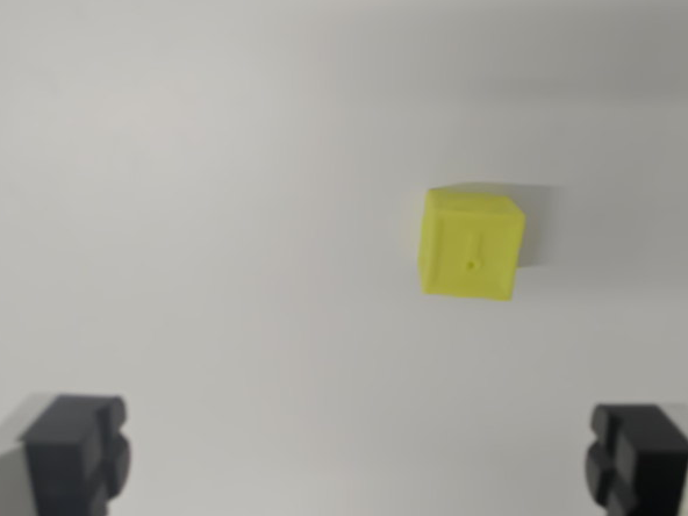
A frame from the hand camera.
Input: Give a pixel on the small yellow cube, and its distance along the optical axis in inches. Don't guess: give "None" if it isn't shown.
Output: [471, 243], 13.7 in
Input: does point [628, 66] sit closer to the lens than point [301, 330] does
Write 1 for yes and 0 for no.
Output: 1
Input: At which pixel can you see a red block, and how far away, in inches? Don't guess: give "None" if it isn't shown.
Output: None
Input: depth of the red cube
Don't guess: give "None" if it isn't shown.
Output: None
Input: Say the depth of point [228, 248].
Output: The image puts point [228, 248] at a depth of 16.1 in.
